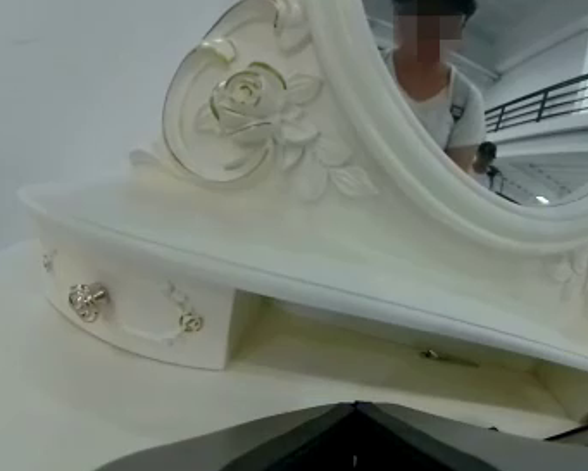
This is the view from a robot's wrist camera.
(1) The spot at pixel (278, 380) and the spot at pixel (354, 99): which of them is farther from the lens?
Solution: the spot at pixel (354, 99)
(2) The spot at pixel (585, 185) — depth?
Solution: 21.5 centimeters
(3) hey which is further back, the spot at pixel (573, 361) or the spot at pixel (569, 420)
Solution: the spot at pixel (569, 420)
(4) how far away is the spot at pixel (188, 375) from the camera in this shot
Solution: 16.0 centimeters
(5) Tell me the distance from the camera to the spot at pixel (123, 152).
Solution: 25.8 centimeters
